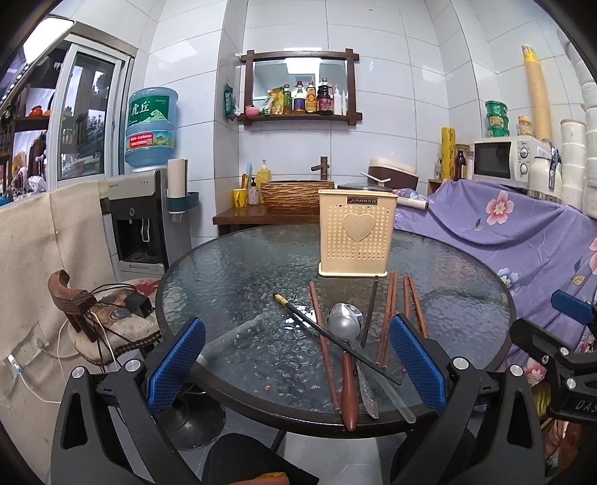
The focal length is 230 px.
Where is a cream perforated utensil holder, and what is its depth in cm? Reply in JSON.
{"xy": [356, 231], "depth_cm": 39.5}
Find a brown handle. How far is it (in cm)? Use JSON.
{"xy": [349, 388], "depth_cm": 17.9}
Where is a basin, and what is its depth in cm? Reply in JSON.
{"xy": [294, 194], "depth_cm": 102.1}
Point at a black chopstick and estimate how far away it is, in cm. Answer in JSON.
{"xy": [321, 329], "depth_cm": 26.7}
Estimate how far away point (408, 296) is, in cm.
34.0
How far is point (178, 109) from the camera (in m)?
0.91
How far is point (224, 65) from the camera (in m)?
0.90
